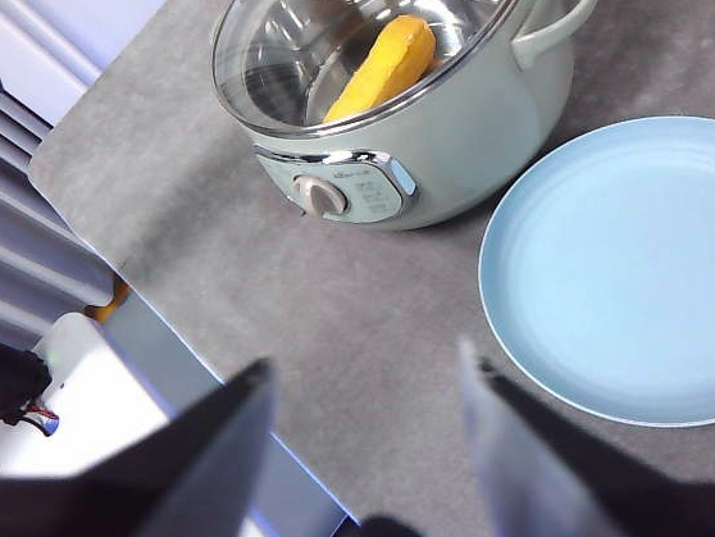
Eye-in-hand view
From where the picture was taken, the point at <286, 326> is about 46.6 centimetres away.
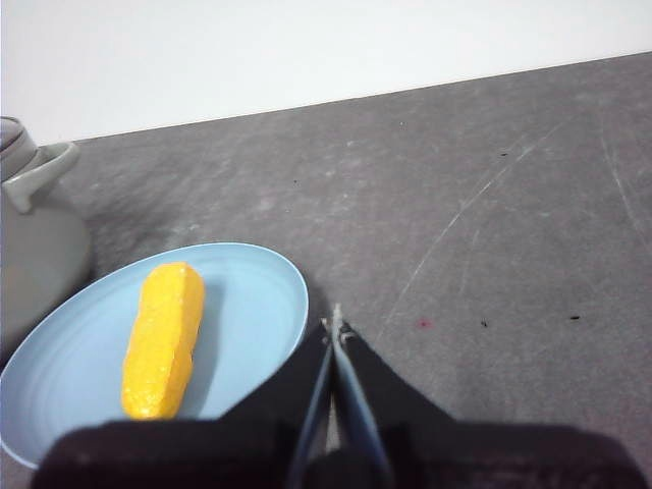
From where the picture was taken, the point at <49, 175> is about 32.1 centimetres away.
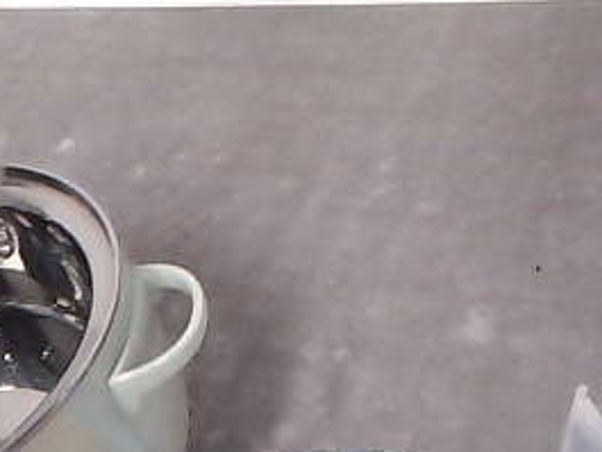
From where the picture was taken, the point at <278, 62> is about 79.8 centimetres away.
